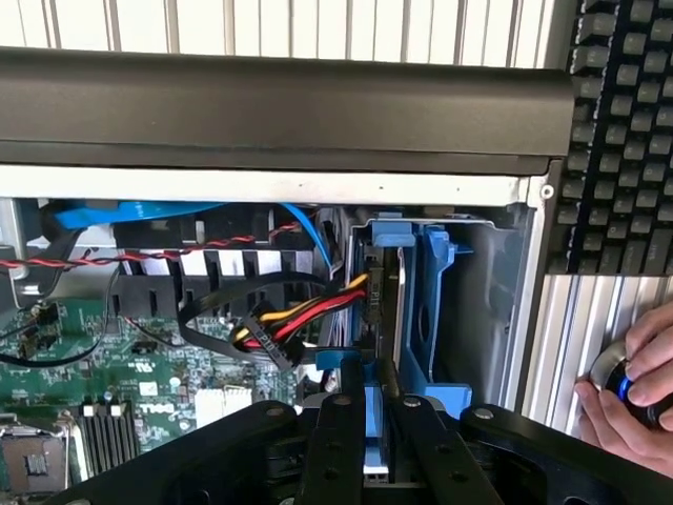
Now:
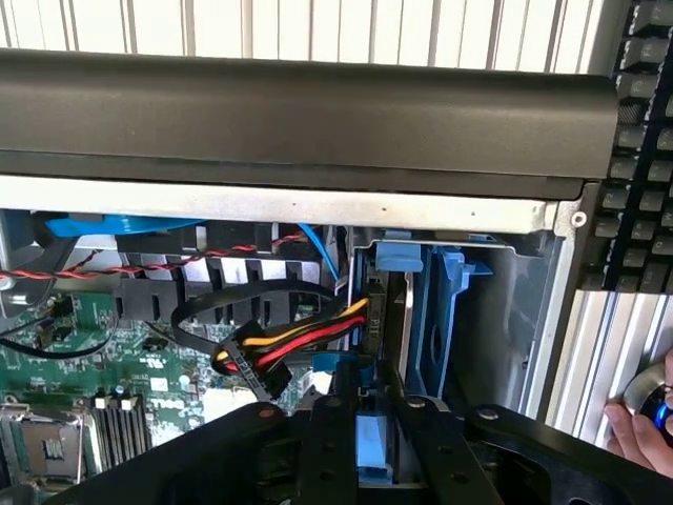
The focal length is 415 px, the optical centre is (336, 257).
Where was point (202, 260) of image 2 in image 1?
[200, 253]
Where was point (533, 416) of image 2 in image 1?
[517, 373]
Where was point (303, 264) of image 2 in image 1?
[297, 253]
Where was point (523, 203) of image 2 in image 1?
[500, 179]
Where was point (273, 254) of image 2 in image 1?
[270, 244]
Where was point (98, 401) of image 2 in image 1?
[86, 408]
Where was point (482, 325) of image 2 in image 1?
[464, 303]
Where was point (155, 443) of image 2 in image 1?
[144, 449]
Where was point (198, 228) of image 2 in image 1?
[197, 222]
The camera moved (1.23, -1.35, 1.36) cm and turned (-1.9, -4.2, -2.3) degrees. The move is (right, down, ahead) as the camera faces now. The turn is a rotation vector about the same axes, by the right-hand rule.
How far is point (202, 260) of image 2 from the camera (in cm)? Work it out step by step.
In image 1: (200, 253)
Lens distortion: small
Without the rotation = (200, 253) rotated by (1.9, 4.2, 2.3) degrees = (233, 235)
Shift in x = 233 - 202 = 31 px
Pixels from centre = 233 - 336 = -103 px
Depth = (focal length × move right - pixels from centre × move ahead) / shift = (415 × 1.23 - (-103) × 1.36) / 31 = (510.45 - (-140.08)) / 31 = 650.53 / 31 = 21.0 cm
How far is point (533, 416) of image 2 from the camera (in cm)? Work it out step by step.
In image 1: (517, 373)
Lens distortion: small
Without the rotation = (517, 373) rotated by (1.9, 4.2, 2.3) degrees = (548, 370)
Shift in y = 370 - 416 = -46 px
Pixels from centre = 370 - 257 = 113 px
Depth = (focal length × move down - pixels from centre × move ahead) / shift = (415 × (-1.35) - 113 × 1.36) / (-46) = (-560.25 - 153.68) / (-46) = -713.93 / (-46) = 15.5 cm
